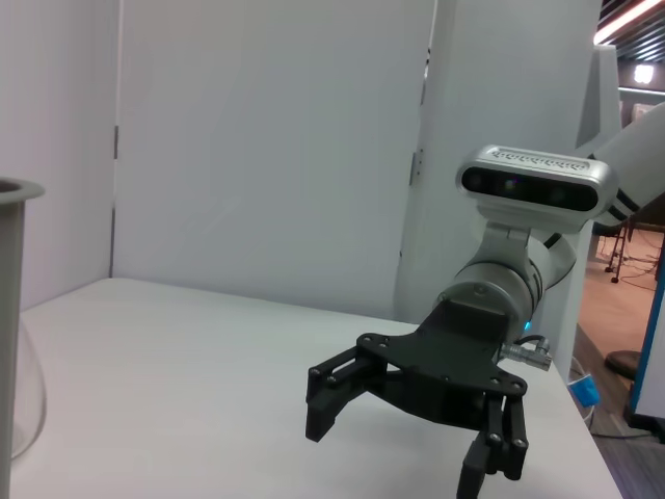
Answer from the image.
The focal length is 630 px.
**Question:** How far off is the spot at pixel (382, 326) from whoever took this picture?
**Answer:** Roughly 80.2 centimeters from the viewpoint.

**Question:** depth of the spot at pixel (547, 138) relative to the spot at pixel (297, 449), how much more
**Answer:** By about 32.8 centimeters.

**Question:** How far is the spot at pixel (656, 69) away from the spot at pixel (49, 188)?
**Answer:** Best guess: 363.3 centimeters.

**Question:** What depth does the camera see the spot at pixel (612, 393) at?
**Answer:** It's about 203.9 centimeters away.

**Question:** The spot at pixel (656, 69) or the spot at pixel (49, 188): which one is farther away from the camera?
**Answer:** I'd go with the spot at pixel (656, 69).

